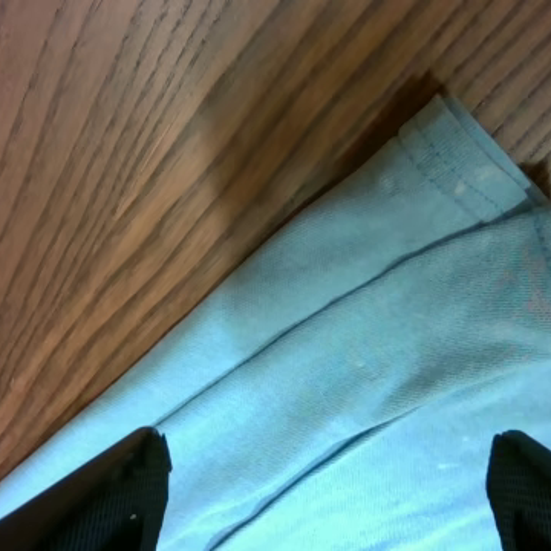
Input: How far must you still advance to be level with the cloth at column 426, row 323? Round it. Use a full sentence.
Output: The forward offset of the cloth at column 426, row 323 from the gripper's fingertips along the approach axis is 3 inches.
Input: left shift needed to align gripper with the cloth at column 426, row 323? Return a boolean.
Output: False
